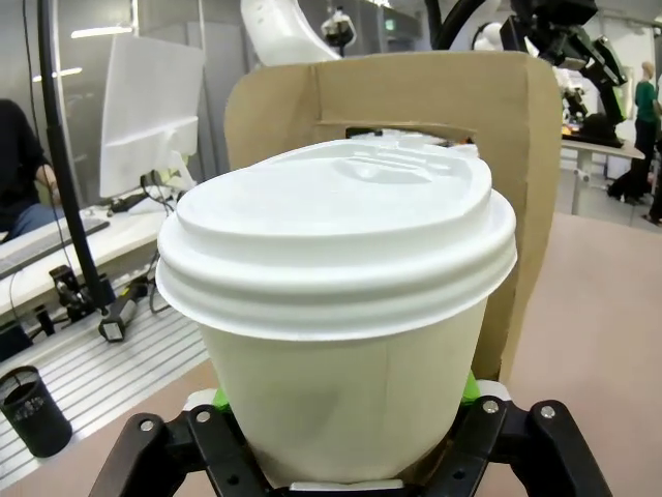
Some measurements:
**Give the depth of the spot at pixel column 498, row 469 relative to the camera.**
19.5 cm.

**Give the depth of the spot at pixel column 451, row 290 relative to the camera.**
6.3 cm.

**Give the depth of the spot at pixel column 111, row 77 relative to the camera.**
62.2 cm.

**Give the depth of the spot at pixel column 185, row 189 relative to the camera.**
105.6 cm.

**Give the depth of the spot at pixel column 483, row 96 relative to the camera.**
11.1 cm.

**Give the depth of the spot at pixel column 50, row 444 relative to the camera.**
34.4 cm.

